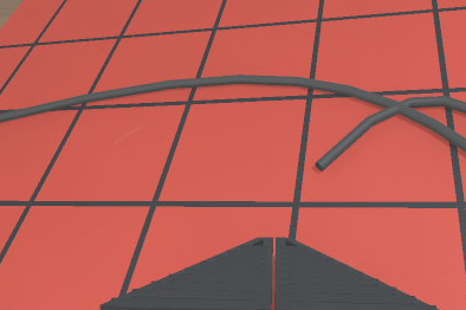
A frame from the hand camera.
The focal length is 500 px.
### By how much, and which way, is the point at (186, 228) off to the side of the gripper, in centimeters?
2.8 cm to the left

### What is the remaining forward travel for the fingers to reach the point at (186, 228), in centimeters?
1.9 cm

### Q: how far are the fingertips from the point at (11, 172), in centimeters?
11.7 cm

